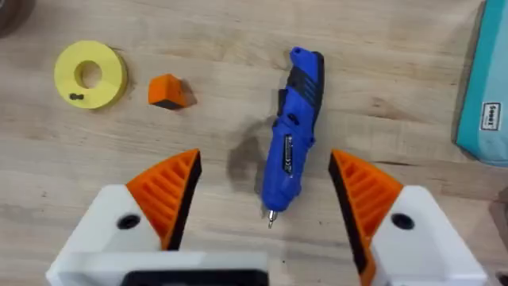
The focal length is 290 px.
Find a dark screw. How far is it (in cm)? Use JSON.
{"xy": [75, 97], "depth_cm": 36.8}
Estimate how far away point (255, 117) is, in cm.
39.3
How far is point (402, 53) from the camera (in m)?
0.391
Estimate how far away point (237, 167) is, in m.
0.394
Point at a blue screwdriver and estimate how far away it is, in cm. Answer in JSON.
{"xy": [294, 143], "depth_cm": 35.1}
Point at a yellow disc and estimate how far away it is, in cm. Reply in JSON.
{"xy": [90, 75], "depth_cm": 39.2}
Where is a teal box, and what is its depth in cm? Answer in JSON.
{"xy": [485, 87], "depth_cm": 35.7}
